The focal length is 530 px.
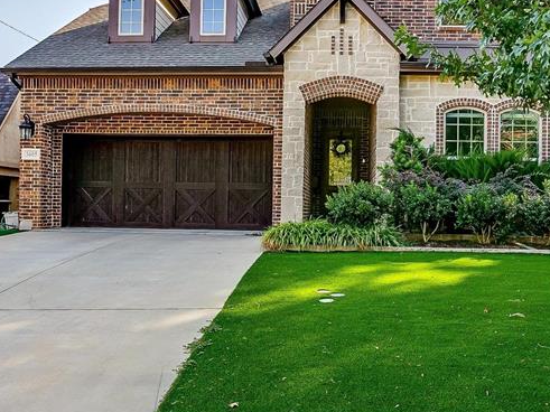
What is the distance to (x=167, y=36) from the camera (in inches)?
592

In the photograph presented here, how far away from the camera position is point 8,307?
597 centimetres

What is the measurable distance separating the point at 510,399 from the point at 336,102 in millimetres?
12042

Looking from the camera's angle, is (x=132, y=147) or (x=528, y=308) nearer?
(x=528, y=308)

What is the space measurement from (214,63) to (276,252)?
621 cm

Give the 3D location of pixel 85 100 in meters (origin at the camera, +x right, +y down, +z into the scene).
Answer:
(-4.72, -2.67, 13.98)

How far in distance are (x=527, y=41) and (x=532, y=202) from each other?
6543mm

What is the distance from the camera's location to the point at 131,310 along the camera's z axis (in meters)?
5.66

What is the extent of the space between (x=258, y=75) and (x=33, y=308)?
8750 mm

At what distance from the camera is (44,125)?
46.2ft

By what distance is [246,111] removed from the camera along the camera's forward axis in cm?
1332

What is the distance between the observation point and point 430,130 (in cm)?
1247

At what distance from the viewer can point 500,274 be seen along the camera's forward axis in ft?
22.2

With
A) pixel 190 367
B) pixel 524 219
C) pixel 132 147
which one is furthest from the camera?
pixel 132 147

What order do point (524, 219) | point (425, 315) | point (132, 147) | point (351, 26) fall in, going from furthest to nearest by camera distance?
point (132, 147) > point (351, 26) > point (524, 219) > point (425, 315)

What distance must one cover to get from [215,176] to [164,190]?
4.70 feet

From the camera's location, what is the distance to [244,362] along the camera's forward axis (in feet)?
13.4

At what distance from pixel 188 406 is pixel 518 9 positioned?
404 centimetres

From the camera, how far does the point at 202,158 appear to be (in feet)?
47.5

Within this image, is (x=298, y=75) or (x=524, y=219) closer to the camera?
(x=524, y=219)

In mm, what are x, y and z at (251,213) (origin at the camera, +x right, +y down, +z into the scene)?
(-583, 200, 14284)

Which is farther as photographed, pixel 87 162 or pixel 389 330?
pixel 87 162

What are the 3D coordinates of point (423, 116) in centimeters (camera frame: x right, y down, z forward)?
(359, -213, 1252)
